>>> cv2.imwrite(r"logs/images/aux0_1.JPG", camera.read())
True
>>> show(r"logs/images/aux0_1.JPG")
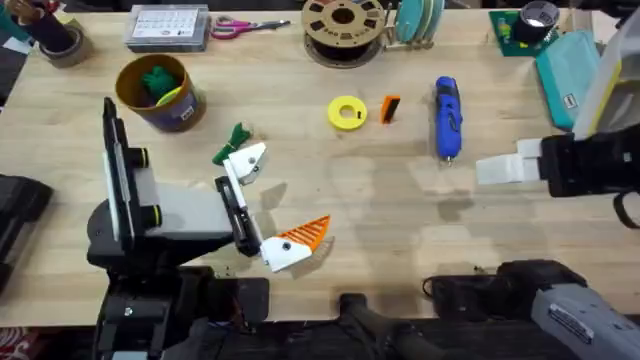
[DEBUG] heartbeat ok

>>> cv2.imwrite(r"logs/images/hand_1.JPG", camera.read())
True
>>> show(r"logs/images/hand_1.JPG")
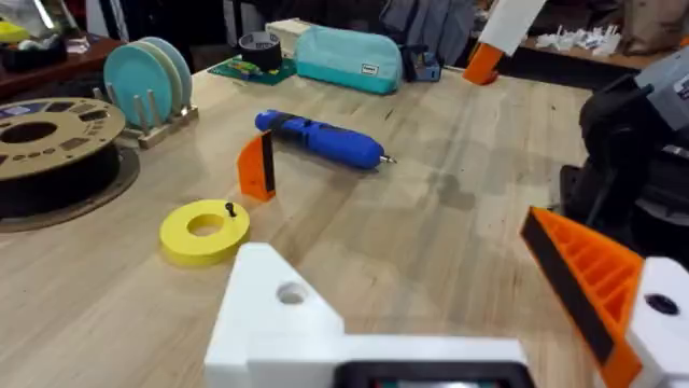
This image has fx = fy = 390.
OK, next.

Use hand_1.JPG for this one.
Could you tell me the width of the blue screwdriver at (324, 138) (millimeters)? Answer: approximately 46 mm
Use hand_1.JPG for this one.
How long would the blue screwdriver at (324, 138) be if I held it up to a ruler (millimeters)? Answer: approximately 215 mm
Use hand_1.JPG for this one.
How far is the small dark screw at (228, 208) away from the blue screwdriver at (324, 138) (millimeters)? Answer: approximately 176 mm
